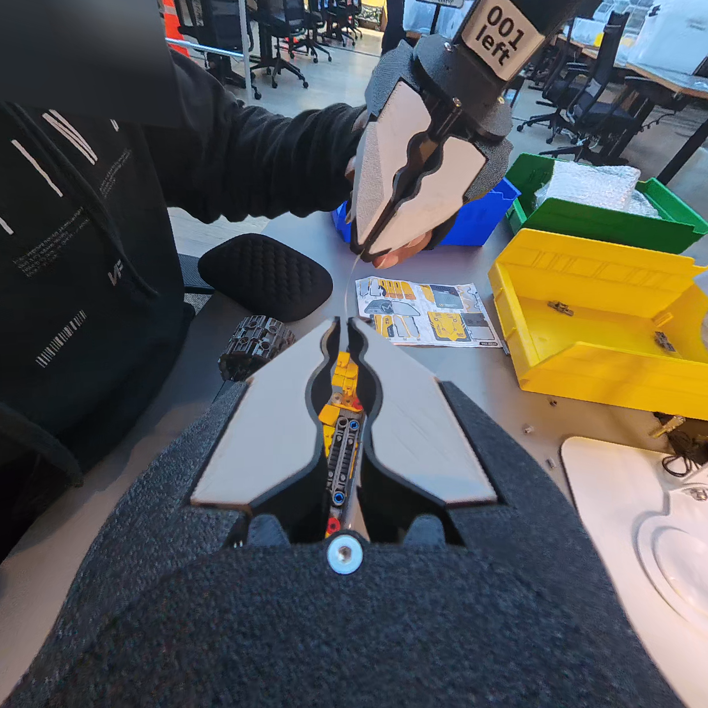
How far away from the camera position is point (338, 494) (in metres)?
0.19

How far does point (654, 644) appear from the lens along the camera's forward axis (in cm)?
24.1

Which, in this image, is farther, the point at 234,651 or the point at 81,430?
the point at 81,430

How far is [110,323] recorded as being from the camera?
0.27 m

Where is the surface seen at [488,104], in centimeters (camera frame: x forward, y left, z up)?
(18.4, -7.9, 14.7)

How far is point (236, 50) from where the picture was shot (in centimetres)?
285.4

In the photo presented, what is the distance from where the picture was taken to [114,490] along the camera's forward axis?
255mm

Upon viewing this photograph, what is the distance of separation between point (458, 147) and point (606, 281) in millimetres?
434

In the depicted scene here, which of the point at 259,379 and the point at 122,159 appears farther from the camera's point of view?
the point at 122,159

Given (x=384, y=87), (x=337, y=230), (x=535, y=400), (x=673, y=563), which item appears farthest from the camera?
(x=337, y=230)

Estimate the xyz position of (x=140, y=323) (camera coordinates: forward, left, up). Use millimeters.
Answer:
(292, 202, 29)

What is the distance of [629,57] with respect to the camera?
2827 millimetres

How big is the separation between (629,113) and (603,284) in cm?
368.0

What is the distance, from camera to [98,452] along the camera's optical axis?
263mm

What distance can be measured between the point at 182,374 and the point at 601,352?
1.377ft

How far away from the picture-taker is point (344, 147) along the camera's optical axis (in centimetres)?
28.2

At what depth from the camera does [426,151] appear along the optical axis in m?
0.19

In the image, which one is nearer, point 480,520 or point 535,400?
point 480,520

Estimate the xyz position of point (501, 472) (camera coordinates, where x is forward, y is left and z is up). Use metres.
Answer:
(0.070, -0.032, -0.026)

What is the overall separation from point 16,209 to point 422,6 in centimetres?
289.0

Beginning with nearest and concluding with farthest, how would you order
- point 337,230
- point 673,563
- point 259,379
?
point 259,379 < point 673,563 < point 337,230

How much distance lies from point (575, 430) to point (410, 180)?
337 millimetres
